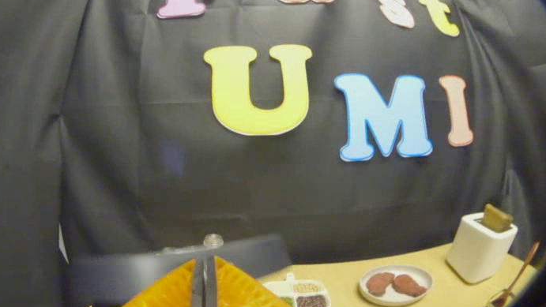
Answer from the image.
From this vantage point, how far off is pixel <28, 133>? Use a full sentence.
Relative to the camera, pixel <28, 133> sits at a depth of 513 mm.
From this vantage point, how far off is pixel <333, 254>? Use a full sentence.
Relative to the camera, pixel <333, 254> sits at a depth of 792 mm.
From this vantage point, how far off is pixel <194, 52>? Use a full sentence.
Relative to the camera, pixel <194, 52> sits at a depth of 774 mm.
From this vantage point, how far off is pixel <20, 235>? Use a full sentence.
Relative to the camera, pixel <20, 235> sits at a depth of 448 mm.
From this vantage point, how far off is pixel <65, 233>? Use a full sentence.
Relative to the camera, pixel <65, 233> sits at a depth of 674 mm.
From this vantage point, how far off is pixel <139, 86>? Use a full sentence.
Relative to the camera, pixel <139, 86> sits at a depth of 744 mm.
